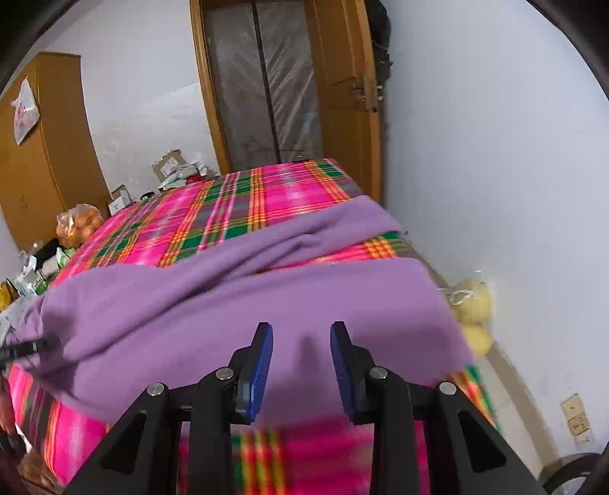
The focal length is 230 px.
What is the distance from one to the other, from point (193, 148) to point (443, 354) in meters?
1.728

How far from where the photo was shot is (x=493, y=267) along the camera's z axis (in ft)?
2.132

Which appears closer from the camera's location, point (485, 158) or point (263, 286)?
point (263, 286)

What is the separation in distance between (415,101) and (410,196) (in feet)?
1.693

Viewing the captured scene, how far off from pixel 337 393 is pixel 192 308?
0.516 ft

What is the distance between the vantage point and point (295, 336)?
0.184 m

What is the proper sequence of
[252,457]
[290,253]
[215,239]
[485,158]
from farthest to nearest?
[485,158], [215,239], [290,253], [252,457]

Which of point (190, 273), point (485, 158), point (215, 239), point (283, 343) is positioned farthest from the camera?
point (485, 158)

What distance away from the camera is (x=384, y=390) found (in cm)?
6.7

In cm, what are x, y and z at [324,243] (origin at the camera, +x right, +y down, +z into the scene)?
(2.7, -2.8, 27.5)

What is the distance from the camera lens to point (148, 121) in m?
1.117

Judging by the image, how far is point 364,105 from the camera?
79.4 cm

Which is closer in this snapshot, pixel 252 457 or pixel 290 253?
pixel 252 457

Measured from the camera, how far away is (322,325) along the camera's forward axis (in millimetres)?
189

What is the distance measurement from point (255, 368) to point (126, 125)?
1.886 m

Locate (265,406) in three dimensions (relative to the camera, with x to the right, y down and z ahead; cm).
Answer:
(-2.5, 9.8, 14.1)

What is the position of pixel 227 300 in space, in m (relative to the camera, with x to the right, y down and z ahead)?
(-0.073, 0.033, 0.219)

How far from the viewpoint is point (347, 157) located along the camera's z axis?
4.075 feet

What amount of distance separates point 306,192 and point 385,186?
3.653 ft

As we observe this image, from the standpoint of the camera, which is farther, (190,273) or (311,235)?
(311,235)

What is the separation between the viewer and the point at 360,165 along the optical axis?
1063 millimetres

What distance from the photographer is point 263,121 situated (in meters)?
1.588

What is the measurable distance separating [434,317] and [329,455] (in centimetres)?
14.1
